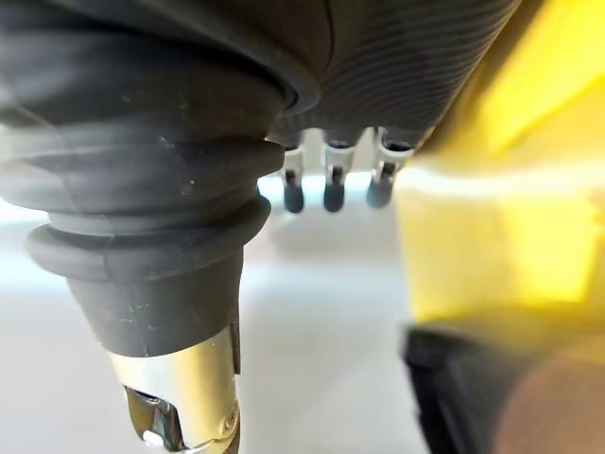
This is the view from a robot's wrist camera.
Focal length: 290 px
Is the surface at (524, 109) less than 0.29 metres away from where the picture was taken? Yep.
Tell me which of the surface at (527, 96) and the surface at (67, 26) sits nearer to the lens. The surface at (67, 26).
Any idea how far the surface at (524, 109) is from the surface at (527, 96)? 0.005 metres.
